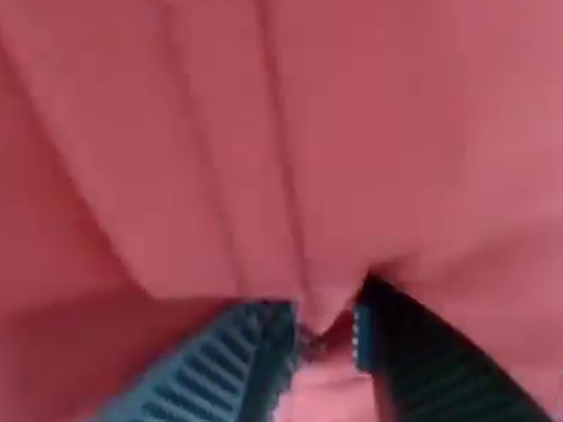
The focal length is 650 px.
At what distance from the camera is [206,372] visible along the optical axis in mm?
103

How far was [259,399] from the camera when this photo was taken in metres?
0.102

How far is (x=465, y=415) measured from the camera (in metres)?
0.093

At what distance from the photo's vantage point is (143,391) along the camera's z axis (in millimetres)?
99

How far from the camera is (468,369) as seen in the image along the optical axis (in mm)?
103
